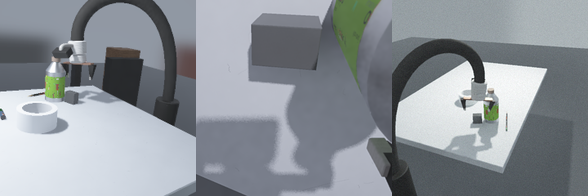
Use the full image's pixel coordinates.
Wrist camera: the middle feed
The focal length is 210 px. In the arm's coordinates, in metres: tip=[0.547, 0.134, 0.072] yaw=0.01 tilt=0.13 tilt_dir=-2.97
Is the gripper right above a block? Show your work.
Block: at (286, 41)
Going straight down, the gripper lands at: (288, 76)
Error right in the picture: about 0.001 m
Error up in the picture: about 0.041 m
Picture right, in the arm's axes = (cos(yaw), sin(yaw)) = (cos(0.01), sin(0.01)) = (1.000, 0.010)
Picture up, in the arm's axes = (-sin(yaw), cos(yaw)) = (-0.010, 1.000)
Move = error right * picture right + error up * picture up = 0.001 * (1.000, 0.010) + 0.041 * (-0.010, 1.000) = (0.001, 0.041) m
New position = tip + move = (0.547, 0.134) + (0.001, 0.041) = (0.548, 0.175) m
Length of the move = sqrt(0.001^2 + 0.041^2) = 0.041 m
Lined up (within 0.02 m)? 0.041 >= 0.02, so no
